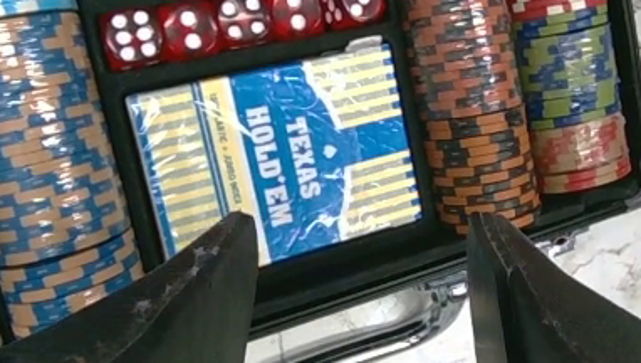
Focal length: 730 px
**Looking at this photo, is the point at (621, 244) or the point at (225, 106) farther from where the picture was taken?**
point at (621, 244)

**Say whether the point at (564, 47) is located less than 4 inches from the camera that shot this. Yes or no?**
No

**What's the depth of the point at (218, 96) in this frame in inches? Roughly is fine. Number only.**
9

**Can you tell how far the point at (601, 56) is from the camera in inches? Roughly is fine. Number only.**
10

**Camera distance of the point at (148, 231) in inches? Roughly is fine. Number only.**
9

